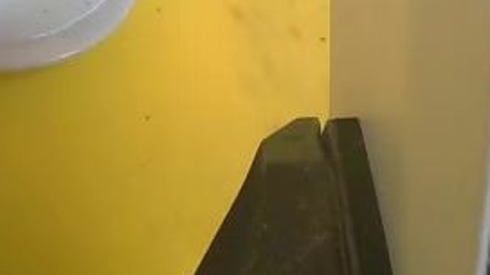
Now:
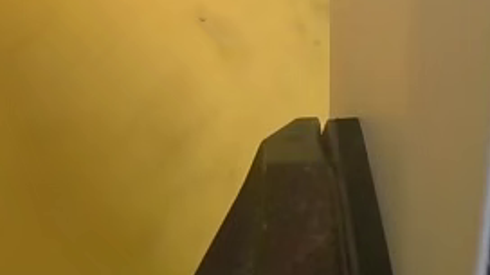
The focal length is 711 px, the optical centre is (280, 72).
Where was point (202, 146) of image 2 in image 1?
hidden
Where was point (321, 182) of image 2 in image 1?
on the gripper
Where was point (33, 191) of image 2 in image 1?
[153, 271]
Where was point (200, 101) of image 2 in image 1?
hidden
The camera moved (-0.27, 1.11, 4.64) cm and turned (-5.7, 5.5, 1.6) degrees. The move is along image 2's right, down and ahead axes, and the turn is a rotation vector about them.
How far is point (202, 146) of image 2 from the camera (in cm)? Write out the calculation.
Same point in image 1: hidden, so can't triangulate
Depth by eye: about 16.7 cm
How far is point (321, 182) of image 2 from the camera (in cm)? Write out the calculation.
Same point in image 1: it moves with the camera, so can't triangulate
Depth by eye: about 7.2 cm
